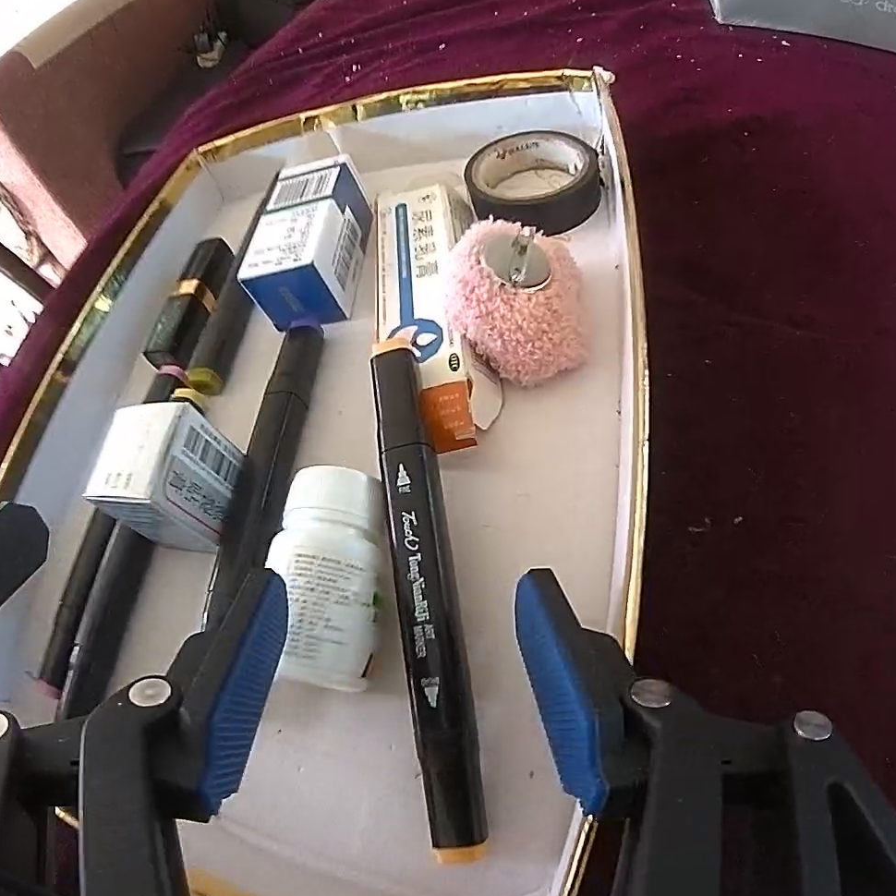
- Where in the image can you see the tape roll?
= (534, 178)
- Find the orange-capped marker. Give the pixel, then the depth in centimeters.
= (420, 584), 13.7 centimetres
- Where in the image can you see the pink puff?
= (518, 299)
